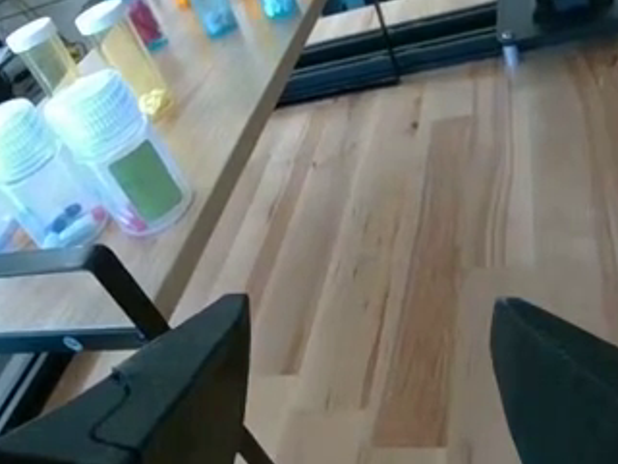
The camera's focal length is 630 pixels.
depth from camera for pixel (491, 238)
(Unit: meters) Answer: 0.386 meters.
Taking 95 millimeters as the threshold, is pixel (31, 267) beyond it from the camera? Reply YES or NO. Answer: YES.
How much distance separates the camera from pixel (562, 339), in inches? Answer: 3.4 inches.
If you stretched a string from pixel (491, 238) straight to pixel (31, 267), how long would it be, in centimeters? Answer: 27.2 centimeters.
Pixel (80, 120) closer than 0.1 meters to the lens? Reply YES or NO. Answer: NO.
